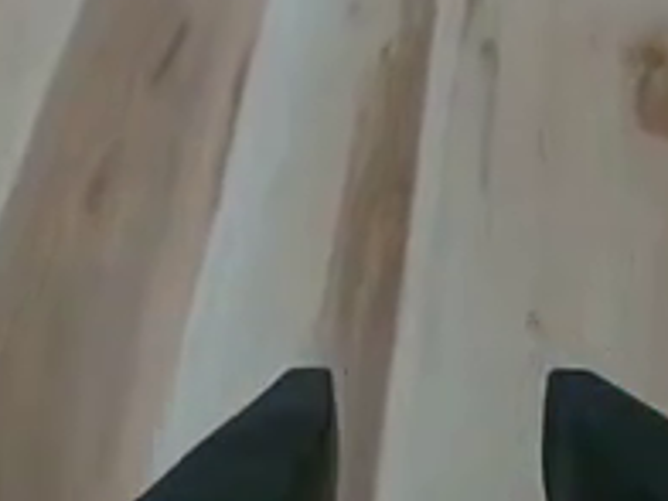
- closest to lens, the spot at pixel (x=294, y=489) or the spot at pixel (x=383, y=352): The spot at pixel (x=294, y=489).
- spatial distance the spot at pixel (x=165, y=192) to the spot at pixel (x=49, y=390): 53 millimetres.
- estimated depth of the spot at pixel (x=165, y=192): 248 millimetres.
- the spot at pixel (x=110, y=298) z distance from camera: 232 millimetres.
- nearer item, the spot at pixel (x=49, y=390) vs the spot at pixel (x=124, y=90): The spot at pixel (x=49, y=390).
- straight-line distance the spot at pixel (x=124, y=90) to the spot at pixel (x=294, y=489): 196 millimetres.
